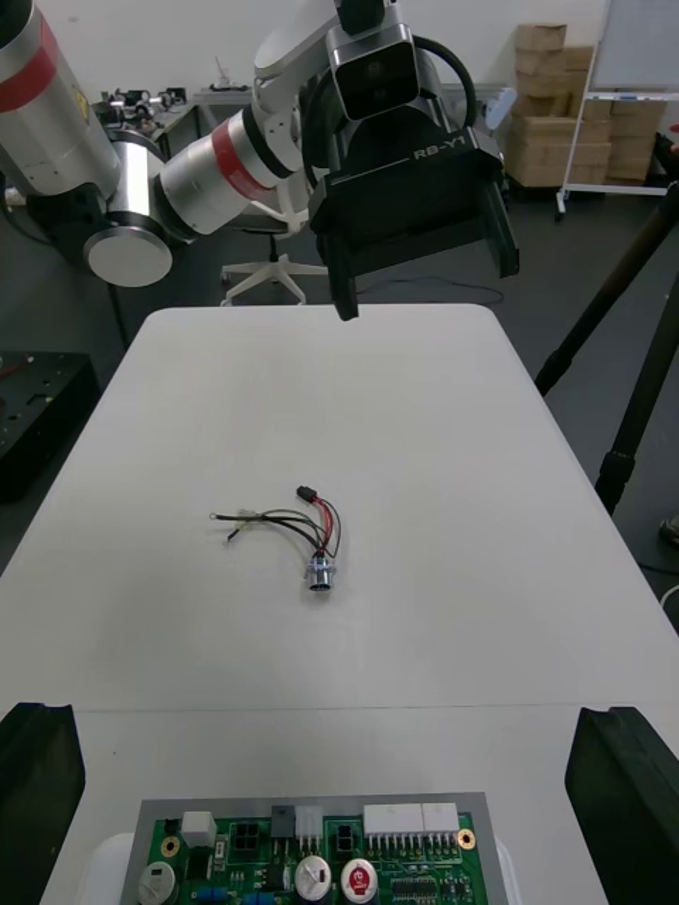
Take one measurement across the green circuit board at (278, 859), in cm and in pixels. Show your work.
Physical span ≈ 17.4 cm
Endpoints: (147, 859), (478, 859)
Apparent span = 478 − 147 = 331 px
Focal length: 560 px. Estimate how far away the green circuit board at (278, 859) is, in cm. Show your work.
Distance = focal length × physical span ÷ apparent span = 560 × 17.4 ÷ 331 = 29.4 cm
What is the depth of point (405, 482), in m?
0.762
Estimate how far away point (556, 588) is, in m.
0.619
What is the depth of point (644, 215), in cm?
412.5
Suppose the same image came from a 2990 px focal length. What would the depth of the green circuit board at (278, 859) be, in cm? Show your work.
Distance = focal length × physical span ÷ apparent span = 2990 × 17.4 ÷ 331 = 157.2 cm
